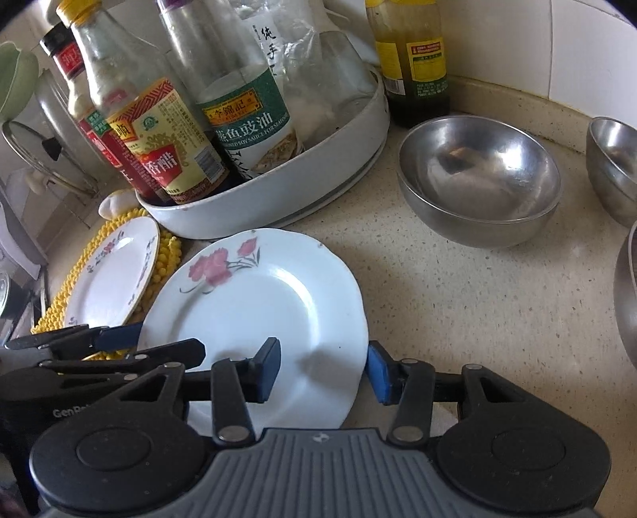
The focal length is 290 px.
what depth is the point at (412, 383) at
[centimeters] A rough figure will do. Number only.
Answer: 8
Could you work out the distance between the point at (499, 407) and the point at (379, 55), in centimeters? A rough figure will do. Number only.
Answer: 29
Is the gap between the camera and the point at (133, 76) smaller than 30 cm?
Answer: Yes.
